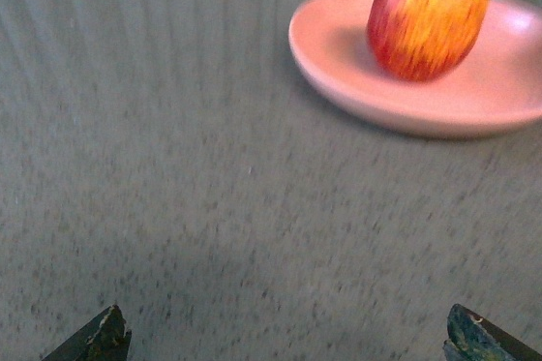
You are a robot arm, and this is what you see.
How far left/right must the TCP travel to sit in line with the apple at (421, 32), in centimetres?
Right 10.3 centimetres
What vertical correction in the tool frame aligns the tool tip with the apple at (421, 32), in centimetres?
Up 5.6 centimetres
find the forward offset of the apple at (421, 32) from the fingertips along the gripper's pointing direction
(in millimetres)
Roughly 193 millimetres
